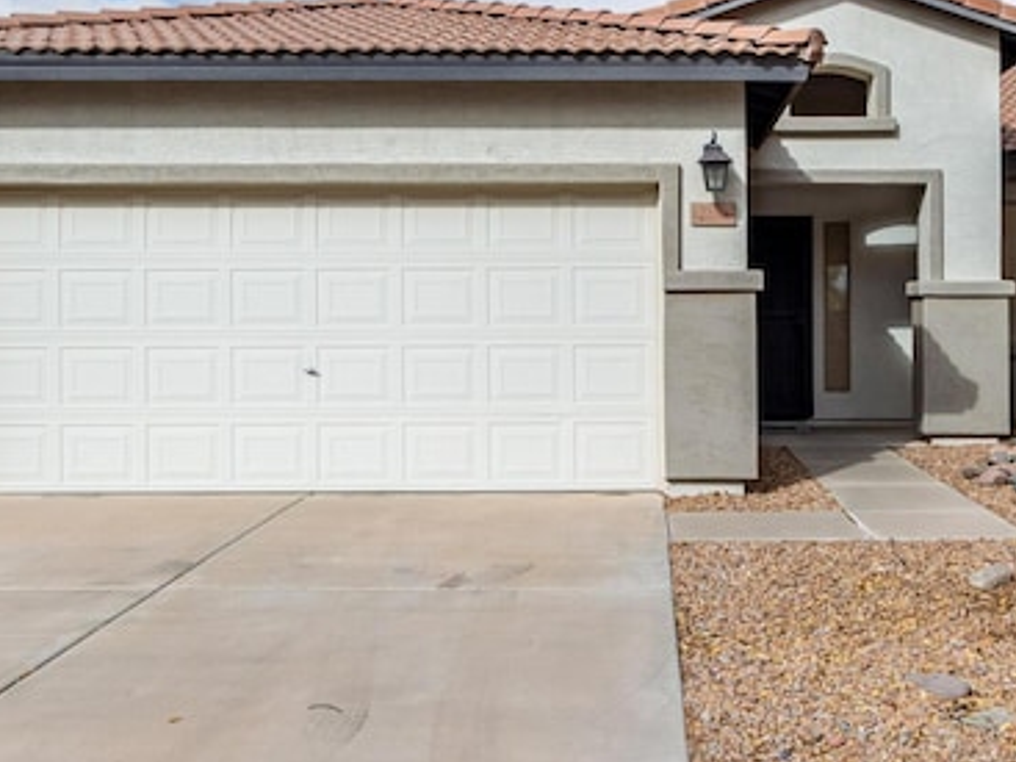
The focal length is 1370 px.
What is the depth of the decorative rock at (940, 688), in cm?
549.6
